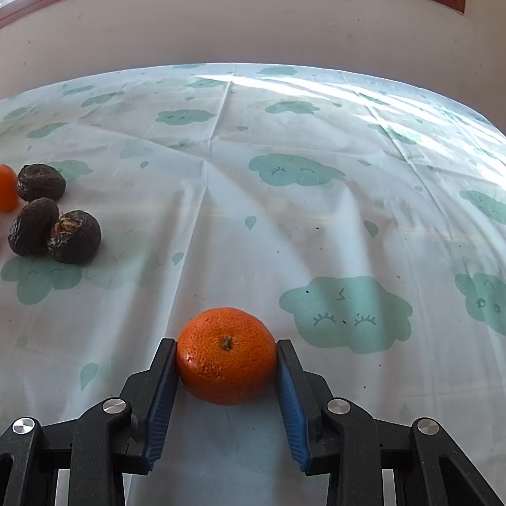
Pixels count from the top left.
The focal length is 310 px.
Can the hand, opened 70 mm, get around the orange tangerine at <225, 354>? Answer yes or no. yes
